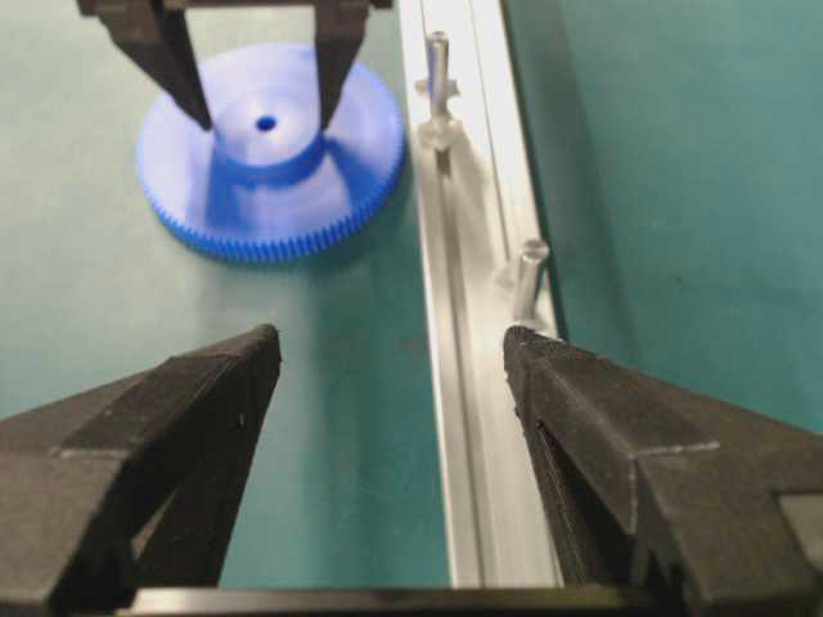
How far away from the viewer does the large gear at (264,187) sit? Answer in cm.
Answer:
45.0
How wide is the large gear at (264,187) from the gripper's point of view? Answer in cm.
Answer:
15.0
